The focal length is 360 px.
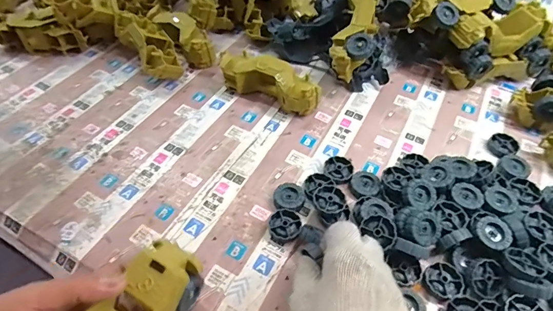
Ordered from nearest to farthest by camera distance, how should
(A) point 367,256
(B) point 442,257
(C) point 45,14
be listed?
1. (A) point 367,256
2. (B) point 442,257
3. (C) point 45,14

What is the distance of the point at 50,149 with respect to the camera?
1.746 feet

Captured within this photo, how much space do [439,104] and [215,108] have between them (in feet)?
1.175

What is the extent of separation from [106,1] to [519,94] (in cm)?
72.4

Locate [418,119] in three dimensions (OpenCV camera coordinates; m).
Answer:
(0.219, -0.056, 0.563)

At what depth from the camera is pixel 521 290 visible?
36.9 centimetres

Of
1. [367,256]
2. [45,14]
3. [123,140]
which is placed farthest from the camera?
[45,14]

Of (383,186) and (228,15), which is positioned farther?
(228,15)

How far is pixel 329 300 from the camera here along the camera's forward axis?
0.275 meters

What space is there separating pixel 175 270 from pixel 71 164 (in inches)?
11.21

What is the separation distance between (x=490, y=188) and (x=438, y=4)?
28.7 cm

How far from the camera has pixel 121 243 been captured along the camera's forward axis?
42.7 cm

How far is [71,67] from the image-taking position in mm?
672

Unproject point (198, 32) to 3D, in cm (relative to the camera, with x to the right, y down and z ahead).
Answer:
(-13.8, -21.7, 64.2)

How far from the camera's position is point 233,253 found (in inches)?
16.36

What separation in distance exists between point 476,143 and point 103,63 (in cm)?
64.4

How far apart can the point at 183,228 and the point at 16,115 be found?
377 mm

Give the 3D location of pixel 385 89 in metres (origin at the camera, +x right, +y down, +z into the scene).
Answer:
(0.180, -0.110, 0.601)

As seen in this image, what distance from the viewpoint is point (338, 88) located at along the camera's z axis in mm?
595

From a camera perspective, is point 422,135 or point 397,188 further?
point 422,135

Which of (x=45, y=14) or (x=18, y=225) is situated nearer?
(x=18, y=225)

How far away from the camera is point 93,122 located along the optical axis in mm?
564

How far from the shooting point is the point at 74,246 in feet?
1.397
